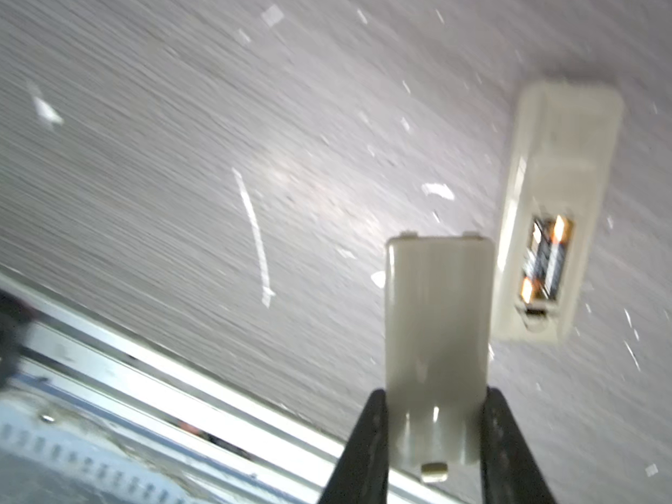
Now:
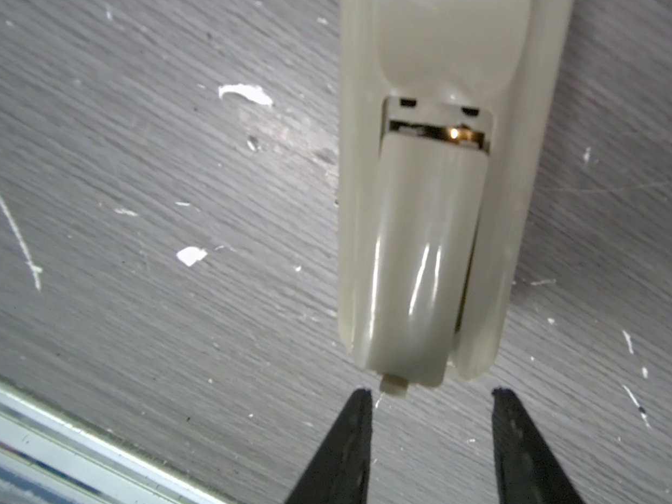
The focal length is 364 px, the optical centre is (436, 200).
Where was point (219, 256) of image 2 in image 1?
hidden
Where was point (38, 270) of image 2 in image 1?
[271, 293]
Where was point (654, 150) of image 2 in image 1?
[641, 220]
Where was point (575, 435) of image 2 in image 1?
[598, 376]
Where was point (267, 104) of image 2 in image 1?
[452, 199]
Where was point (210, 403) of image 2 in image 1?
[368, 377]
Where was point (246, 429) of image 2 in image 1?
hidden
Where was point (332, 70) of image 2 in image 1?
[489, 181]
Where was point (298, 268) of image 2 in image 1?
hidden
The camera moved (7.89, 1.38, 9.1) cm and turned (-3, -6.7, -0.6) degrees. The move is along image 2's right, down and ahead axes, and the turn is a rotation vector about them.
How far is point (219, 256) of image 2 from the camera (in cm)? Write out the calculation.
Match in image 1: hidden, so can't triangulate
Depth ≈ 12.5 cm
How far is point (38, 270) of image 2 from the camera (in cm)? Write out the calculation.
Match in image 1: (271, 293)
Lens distortion: small
Without the rotation = (271, 293) rotated by (3, 6.7, 0.6) degrees = (321, 268)
Parallax in x = 321 − 38 = 283 px
Pixels from centre = 321 − 436 = -115 px
Depth = (focal length × move right − pixels from centre × move ahead) ÷ parallax = (364 × 7.89 − (-115) × 9.1) ÷ 283 = (2871.96 − (-1046.5)) ÷ 283 = 3918.46 ÷ 283 = 13.8 cm
